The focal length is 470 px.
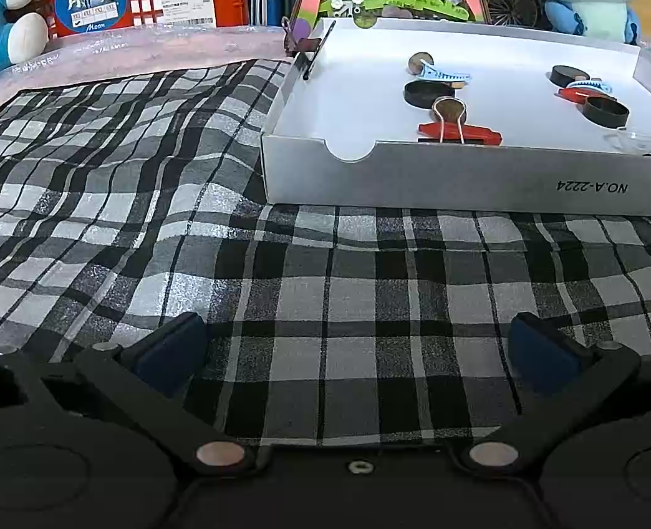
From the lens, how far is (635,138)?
0.806 feet

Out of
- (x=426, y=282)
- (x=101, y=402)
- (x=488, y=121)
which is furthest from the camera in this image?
(x=488, y=121)

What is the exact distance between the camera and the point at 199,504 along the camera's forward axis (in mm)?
53

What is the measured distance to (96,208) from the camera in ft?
0.687

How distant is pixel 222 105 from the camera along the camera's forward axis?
259 mm

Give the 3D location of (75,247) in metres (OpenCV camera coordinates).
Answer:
(-0.112, -0.004, 0.188)

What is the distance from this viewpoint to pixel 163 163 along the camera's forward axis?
22.4cm

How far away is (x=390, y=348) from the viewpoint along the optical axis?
147 millimetres

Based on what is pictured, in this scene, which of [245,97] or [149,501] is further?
[245,97]

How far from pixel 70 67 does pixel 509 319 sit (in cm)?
43.3

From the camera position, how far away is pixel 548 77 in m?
0.318

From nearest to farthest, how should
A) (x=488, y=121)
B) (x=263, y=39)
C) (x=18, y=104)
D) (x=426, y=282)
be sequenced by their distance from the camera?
(x=426, y=282), (x=488, y=121), (x=18, y=104), (x=263, y=39)

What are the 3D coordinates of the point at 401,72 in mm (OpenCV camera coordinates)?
(54, -139, 315)

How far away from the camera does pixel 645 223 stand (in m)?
0.183

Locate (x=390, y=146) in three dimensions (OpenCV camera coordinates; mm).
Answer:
(26, -46, 178)

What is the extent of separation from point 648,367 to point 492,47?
33.5 centimetres

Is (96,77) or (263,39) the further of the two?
(263,39)

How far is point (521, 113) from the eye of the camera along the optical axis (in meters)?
0.268

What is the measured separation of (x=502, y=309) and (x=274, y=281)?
0.269ft

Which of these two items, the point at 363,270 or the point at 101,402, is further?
the point at 363,270

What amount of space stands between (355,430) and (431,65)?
0.892ft

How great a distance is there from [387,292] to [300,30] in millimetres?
287

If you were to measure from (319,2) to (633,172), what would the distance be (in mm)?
287
